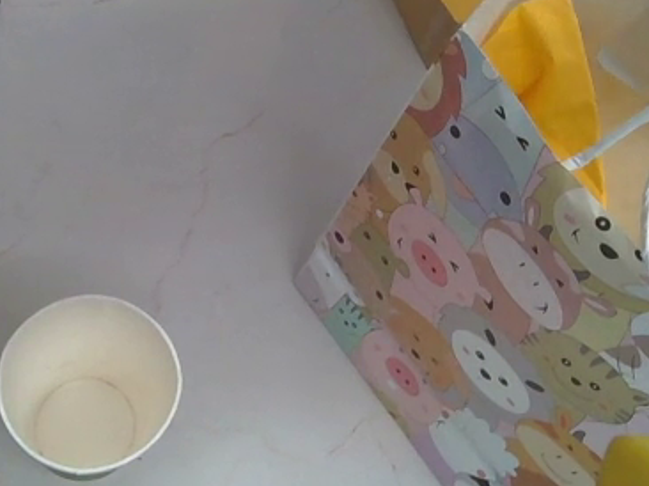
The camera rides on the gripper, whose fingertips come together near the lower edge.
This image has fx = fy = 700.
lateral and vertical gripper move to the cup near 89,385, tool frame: left by 9.5 centimetres, down by 21.5 centimetres
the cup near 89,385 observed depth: 43.8 centimetres
